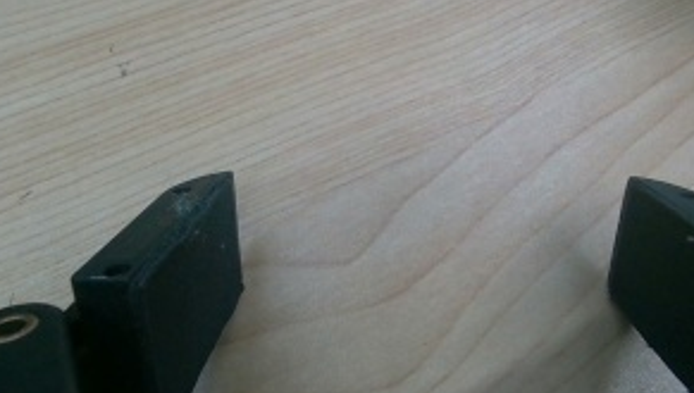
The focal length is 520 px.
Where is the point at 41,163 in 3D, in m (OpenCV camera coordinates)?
(-0.068, -0.007, 0.119)

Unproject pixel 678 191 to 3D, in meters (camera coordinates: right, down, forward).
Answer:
(0.052, -0.001, 0.077)

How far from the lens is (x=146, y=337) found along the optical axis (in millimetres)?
63

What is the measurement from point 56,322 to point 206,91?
0.07m

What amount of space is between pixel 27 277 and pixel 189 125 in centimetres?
4.5

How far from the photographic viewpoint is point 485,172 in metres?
0.11

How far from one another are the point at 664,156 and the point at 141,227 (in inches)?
4.23

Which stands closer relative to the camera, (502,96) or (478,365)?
(478,365)

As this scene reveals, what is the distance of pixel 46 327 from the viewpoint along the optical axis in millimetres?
63

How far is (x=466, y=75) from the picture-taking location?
0.409ft

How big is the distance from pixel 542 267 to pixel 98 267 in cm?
7.8

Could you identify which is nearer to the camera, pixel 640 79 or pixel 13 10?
pixel 640 79

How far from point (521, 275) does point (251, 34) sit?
8.8 cm

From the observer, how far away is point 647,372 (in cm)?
9.1

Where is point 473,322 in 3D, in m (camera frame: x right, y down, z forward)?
(0.024, 0.024, 0.097)

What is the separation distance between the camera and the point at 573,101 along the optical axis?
0.12 m

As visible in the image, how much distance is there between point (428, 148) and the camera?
0.12 meters

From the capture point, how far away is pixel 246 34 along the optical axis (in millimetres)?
134

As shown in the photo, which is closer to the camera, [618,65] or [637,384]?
[637,384]

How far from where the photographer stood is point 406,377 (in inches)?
3.68

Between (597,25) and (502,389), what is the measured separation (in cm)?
9.6

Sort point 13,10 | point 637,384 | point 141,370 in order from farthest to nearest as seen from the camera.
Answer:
point 13,10 > point 637,384 > point 141,370

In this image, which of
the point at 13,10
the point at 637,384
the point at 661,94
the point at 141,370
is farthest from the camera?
the point at 13,10
